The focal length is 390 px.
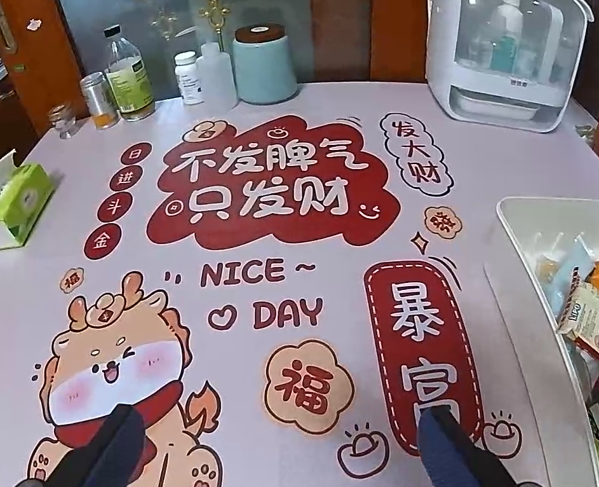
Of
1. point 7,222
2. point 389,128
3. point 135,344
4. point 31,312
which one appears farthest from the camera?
point 389,128

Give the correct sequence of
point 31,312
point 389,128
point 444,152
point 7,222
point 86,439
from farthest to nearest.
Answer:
point 389,128, point 444,152, point 7,222, point 31,312, point 86,439

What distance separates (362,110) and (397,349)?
0.449 metres

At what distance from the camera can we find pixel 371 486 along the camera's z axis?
267 mm

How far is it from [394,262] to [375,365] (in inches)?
4.93

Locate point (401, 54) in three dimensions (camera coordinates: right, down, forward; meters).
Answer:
(0.207, -0.388, 0.712)

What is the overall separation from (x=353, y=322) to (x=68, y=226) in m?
0.421

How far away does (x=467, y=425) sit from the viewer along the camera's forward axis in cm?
29.5

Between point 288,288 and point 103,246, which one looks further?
point 103,246

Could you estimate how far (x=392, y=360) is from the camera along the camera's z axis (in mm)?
344

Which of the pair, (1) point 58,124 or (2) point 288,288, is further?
(1) point 58,124

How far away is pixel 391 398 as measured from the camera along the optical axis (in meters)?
0.318

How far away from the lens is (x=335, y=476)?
10.79 inches

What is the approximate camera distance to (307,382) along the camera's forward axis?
333mm

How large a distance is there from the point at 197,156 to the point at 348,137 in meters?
0.231

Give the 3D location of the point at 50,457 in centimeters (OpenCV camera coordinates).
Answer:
(-24.2, 19.8, 27.9)

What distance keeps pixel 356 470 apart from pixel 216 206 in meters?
0.354

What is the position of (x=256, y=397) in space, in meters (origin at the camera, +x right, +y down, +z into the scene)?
(-0.038, 0.135, 0.325)

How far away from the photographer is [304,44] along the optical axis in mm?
733

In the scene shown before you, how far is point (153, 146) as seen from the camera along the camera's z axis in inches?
24.17

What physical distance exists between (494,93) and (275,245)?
1.470 feet

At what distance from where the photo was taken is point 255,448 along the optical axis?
0.293 m

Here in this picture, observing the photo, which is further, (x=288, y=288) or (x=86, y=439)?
(x=288, y=288)
